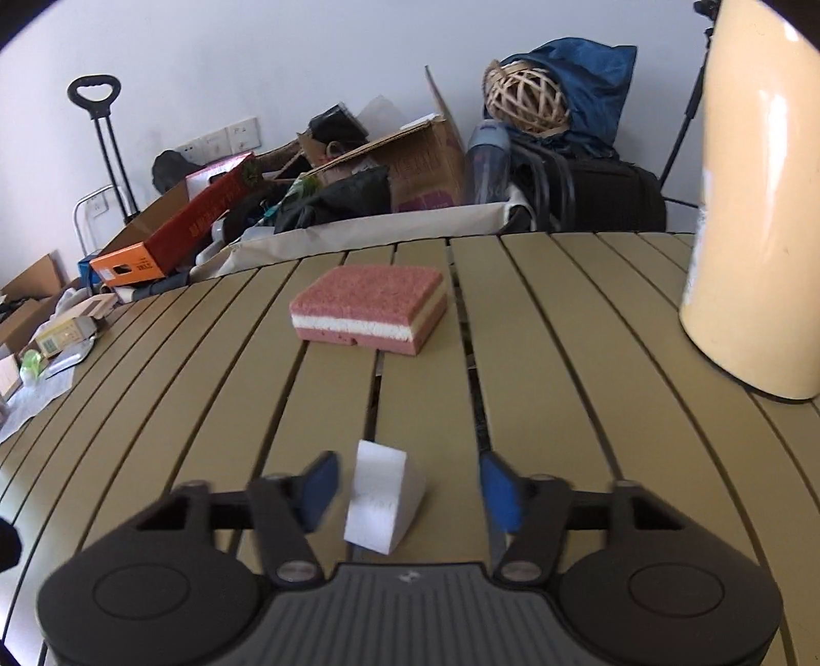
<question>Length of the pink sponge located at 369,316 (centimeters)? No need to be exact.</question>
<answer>Around 11cm long.</answer>
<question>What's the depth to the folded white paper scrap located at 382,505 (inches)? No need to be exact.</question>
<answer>I'd say 5in.</answer>
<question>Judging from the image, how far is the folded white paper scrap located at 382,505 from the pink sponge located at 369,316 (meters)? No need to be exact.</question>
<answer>It's about 0.14m.</answer>
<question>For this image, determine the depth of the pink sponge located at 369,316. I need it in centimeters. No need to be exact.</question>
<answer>25cm or so.</answer>
